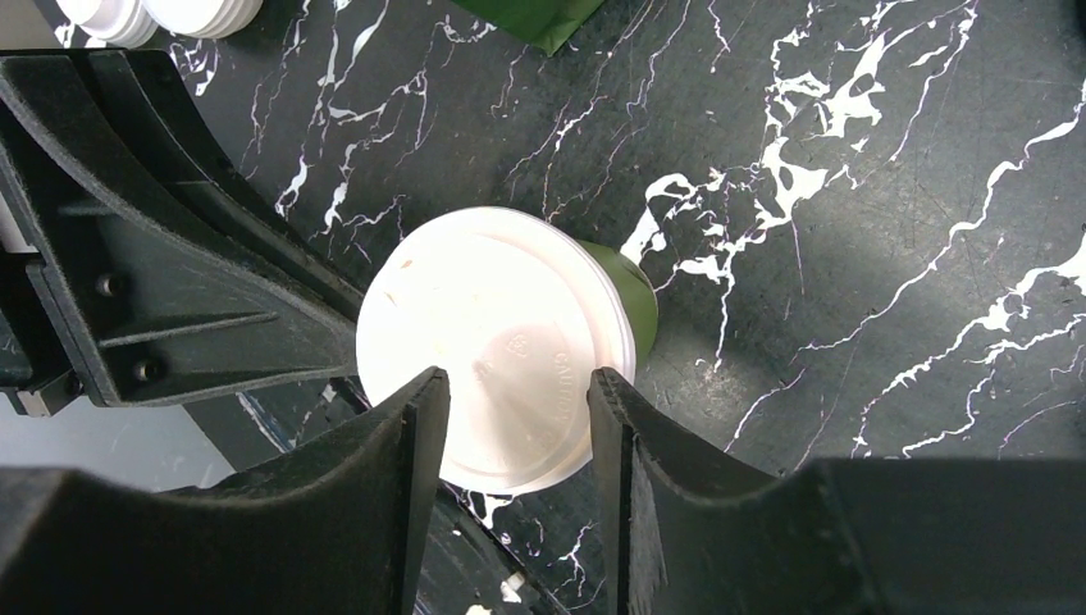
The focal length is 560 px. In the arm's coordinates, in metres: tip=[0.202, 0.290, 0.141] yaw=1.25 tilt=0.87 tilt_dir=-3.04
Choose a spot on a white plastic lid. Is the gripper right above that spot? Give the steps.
White plastic lid: pixel (492, 304)
Where the gripper would land: (525, 374)
Gap right in the image ≈ -0.011 m
Gap up in the image ≈ 0.020 m
Image right, in the arm's axes = (cos(yaw), sin(yaw)) = (cos(1.25), sin(1.25)) = (0.315, 0.949)
Image up, in the arm's axes = (-sin(yaw), cos(yaw)) = (-0.949, 0.315)
Move = gap right · image right + gap up · image up = -0.011 · (0.315, 0.949) + 0.020 · (-0.949, 0.315) = (-0.022, -0.004) m
New position = tip + move = (0.202, 0.290) + (-0.022, -0.004) = (0.180, 0.286) m
Length of the move = √((-0.022)² + (-0.004)²) = 0.022 m
Lined up (within 0.02 m)? 0.022 ≥ 0.02, so no
